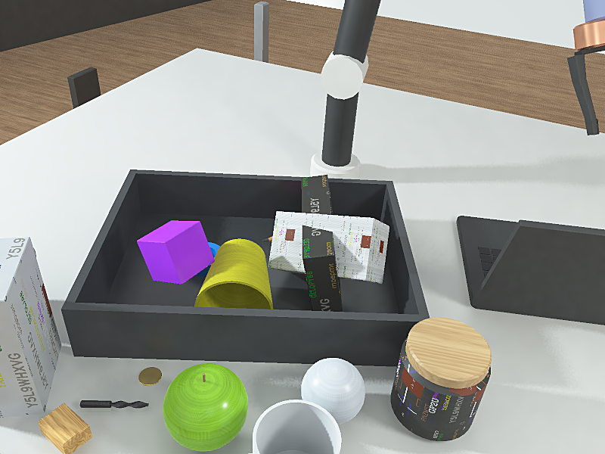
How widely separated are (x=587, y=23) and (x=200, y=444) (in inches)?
29.97

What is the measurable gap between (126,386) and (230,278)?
0.163 m

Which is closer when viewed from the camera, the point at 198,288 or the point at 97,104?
the point at 198,288

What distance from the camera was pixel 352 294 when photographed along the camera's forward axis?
73.9 cm

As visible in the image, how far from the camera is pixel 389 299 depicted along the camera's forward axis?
2.413ft

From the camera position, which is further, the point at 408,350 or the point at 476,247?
the point at 476,247

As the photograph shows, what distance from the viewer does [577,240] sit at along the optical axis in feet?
1.893

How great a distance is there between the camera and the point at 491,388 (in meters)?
0.628

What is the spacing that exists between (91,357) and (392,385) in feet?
1.132

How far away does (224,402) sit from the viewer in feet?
1.680

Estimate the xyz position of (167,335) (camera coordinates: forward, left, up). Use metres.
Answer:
(0.613, 0.150, -0.121)

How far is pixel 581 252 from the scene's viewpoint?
594 millimetres

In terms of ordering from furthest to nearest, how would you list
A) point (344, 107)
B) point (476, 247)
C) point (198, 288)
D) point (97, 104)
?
point (97, 104) → point (344, 107) → point (476, 247) → point (198, 288)

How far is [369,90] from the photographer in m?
1.343

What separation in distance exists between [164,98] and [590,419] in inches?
40.15

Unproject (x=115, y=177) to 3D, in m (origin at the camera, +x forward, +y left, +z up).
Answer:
(0.953, 0.324, 0.086)

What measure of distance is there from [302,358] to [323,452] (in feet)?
0.423

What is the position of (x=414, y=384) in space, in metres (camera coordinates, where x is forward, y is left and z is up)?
(0.536, -0.109, -0.153)

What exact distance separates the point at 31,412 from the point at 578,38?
0.865m

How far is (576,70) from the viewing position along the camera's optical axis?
0.810m

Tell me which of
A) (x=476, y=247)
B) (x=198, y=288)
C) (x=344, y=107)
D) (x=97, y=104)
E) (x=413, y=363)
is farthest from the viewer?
(x=97, y=104)

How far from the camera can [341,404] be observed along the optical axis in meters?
0.540
